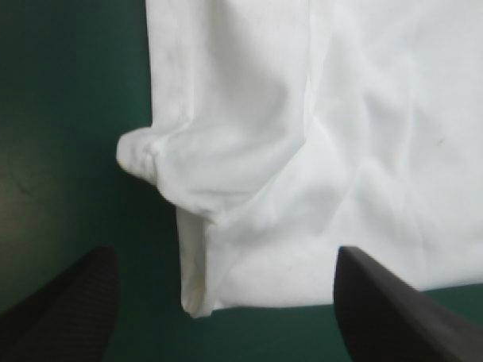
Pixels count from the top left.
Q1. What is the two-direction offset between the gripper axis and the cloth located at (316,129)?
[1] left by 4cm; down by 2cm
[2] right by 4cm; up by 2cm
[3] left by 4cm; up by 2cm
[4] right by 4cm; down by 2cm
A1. 2

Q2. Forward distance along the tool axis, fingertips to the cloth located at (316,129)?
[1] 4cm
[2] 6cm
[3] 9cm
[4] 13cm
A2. 3

